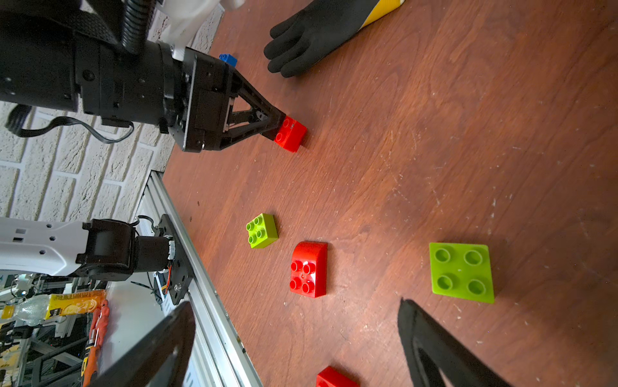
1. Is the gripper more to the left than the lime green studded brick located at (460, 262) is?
yes
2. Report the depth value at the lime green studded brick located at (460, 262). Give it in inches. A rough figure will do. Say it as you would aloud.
five inches
